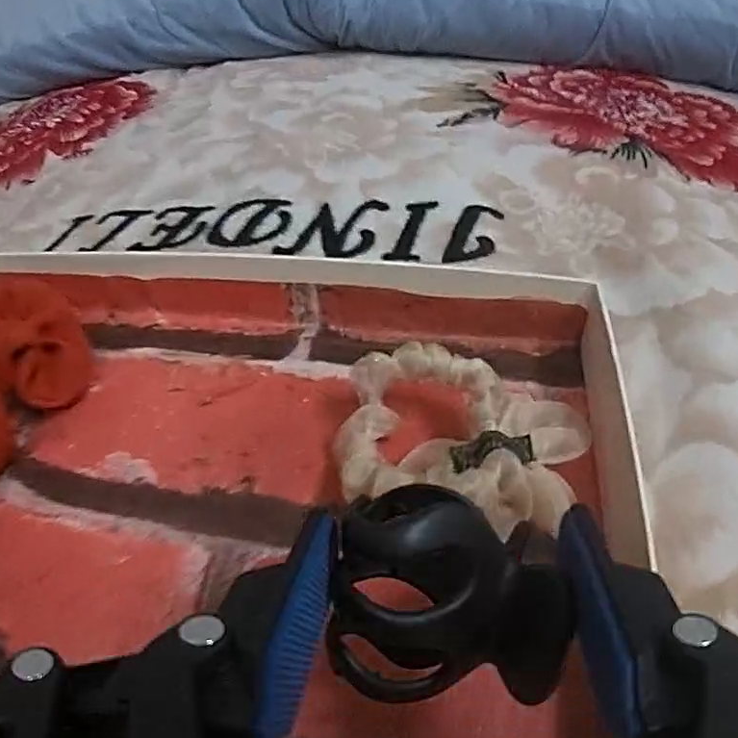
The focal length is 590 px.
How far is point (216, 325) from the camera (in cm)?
25.1
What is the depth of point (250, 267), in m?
0.239
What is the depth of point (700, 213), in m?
0.326
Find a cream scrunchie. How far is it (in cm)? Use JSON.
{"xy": [504, 485], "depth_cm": 17.1}
